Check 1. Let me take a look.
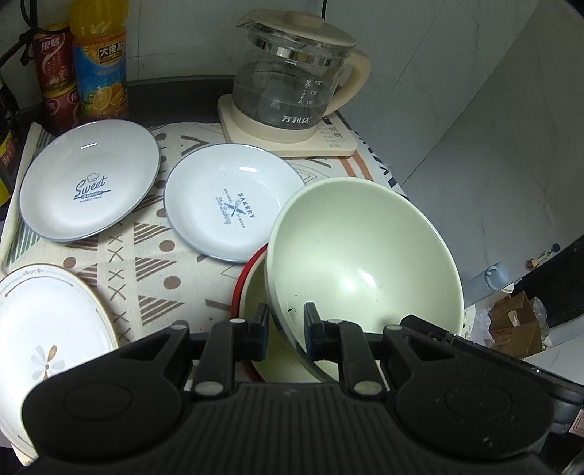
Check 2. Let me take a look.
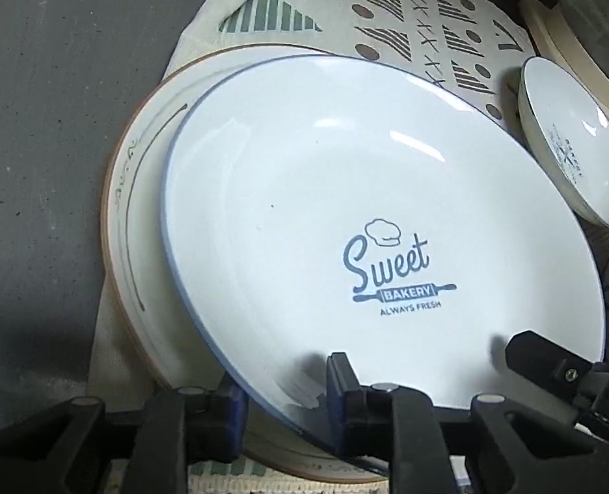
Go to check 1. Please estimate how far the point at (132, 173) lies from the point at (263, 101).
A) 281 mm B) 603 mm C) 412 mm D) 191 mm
D) 191 mm
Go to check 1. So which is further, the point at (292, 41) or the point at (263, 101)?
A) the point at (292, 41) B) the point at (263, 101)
B) the point at (263, 101)
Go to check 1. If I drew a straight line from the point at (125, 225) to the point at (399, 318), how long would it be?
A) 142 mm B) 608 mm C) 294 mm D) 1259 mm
C) 294 mm
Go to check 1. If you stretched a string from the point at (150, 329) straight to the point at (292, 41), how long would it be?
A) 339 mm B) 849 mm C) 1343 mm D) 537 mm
A) 339 mm
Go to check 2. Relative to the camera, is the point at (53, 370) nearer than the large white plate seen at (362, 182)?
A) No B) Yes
B) Yes
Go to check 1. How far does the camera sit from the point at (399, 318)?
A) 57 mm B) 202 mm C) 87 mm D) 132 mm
B) 202 mm
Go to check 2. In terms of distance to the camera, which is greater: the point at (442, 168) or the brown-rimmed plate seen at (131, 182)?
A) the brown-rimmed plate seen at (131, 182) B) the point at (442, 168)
B) the point at (442, 168)
